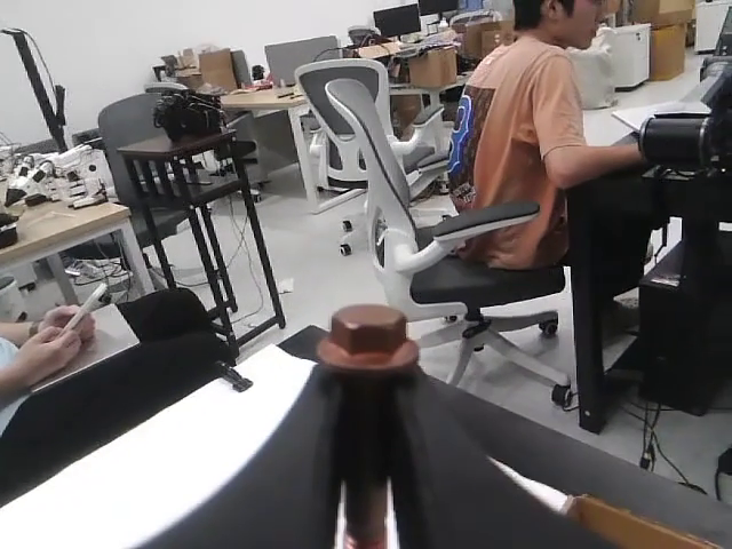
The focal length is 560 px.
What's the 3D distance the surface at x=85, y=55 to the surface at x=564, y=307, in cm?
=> approx 385.2 centimetres
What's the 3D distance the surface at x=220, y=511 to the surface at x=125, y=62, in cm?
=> approx 492.9 centimetres
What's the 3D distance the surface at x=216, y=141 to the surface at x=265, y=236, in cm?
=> approx 151.2 centimetres
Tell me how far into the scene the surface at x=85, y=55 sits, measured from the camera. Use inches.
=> The camera is 164.0 inches from the surface at x=85, y=55.
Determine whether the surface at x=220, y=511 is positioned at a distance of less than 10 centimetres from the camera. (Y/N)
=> Y.
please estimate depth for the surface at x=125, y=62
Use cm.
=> Roughly 438.7 centimetres.
